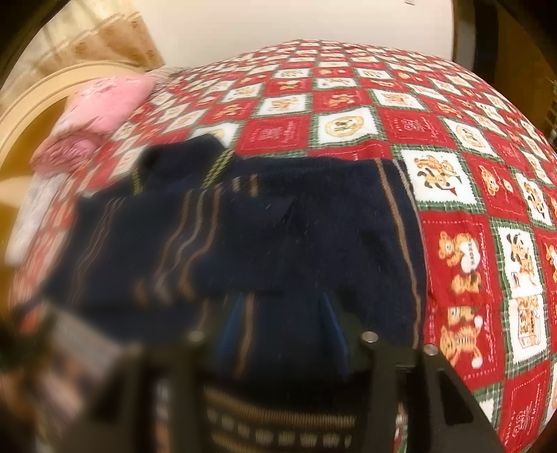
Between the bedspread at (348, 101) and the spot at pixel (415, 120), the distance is 0.108 m.
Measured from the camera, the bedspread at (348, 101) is 0.268 m away.
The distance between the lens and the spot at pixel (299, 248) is 0.141 m.
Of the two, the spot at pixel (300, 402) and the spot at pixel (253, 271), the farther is the spot at pixel (253, 271).
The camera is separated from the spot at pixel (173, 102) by 0.467 m.
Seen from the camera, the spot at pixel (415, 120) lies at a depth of 0.213 m.
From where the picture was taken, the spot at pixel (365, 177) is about 0.151 m away.
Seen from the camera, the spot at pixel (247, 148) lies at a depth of 0.249 m.
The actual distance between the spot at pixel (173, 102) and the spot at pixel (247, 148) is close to 0.448 m.
